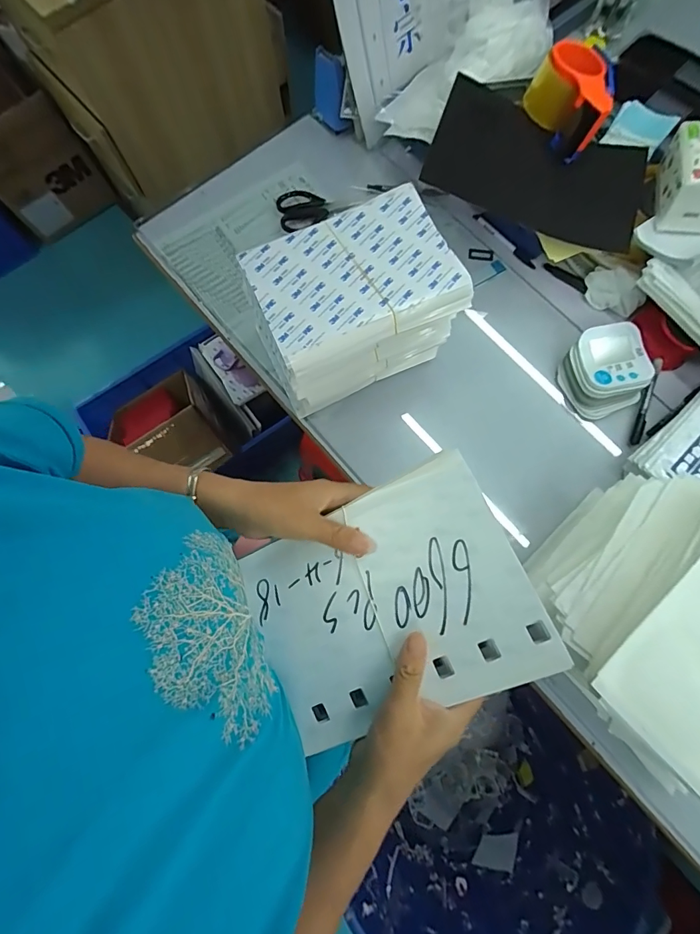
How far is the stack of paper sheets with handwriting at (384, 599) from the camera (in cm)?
33.7
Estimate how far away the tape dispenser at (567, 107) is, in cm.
60.5
